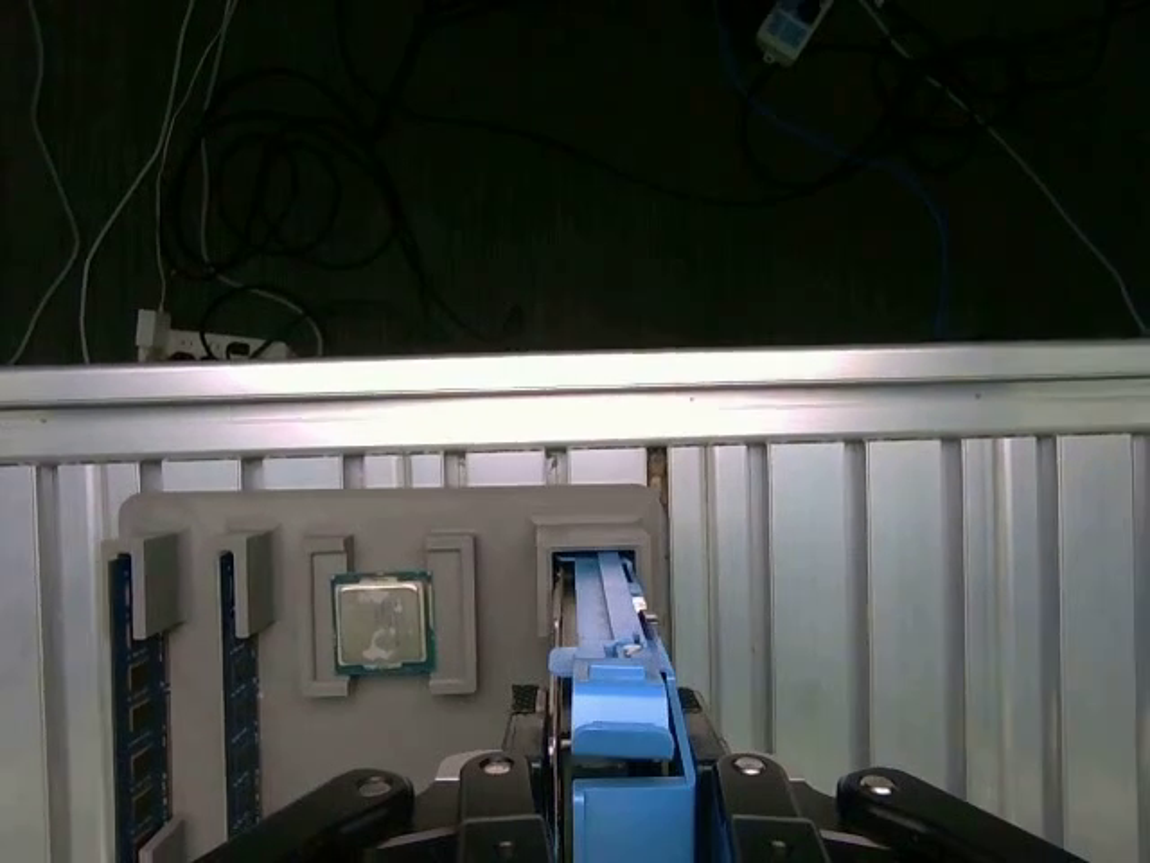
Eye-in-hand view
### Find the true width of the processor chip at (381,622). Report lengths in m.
The processor chip at (381,622): about 0.036 m.

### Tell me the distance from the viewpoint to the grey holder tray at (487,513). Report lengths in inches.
Estimated at 10.8 in.

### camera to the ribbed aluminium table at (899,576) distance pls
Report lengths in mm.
Close to 286 mm.

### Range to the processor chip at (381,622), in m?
The camera is 0.260 m from the processor chip at (381,622).

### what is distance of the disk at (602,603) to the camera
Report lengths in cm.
The camera is 18.6 cm from the disk at (602,603).

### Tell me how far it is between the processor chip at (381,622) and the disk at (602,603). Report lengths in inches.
4.3 in

